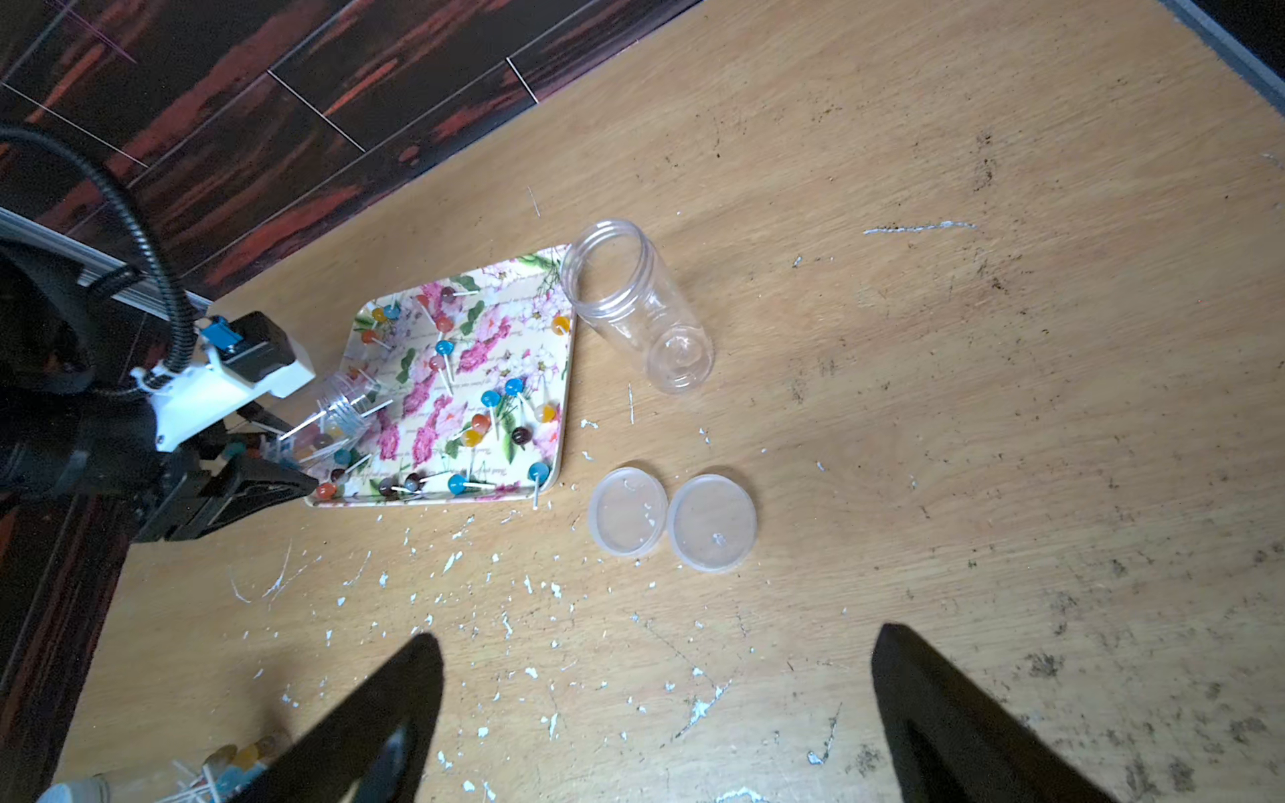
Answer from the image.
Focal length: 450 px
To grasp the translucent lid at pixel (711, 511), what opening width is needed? 57 mm
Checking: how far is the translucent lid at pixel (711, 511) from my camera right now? 284 mm
